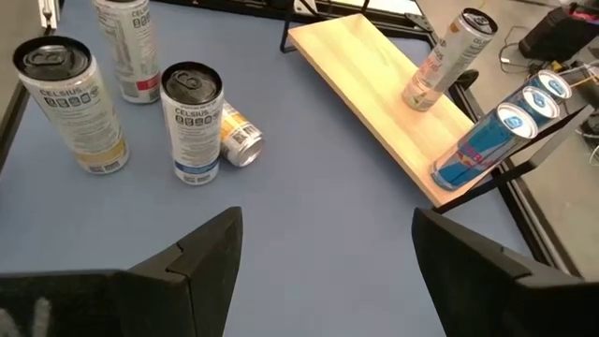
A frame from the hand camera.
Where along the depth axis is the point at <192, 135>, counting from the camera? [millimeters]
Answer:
Maybe 297 millimeters.
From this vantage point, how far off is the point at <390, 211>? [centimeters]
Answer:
45.0 centimeters from the camera.
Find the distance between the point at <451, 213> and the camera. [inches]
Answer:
Its depth is about 18.9 inches.
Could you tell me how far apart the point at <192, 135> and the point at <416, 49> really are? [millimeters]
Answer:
I'd say 594 millimeters.
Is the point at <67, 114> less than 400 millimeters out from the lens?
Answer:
yes
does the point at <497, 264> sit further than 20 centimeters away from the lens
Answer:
no
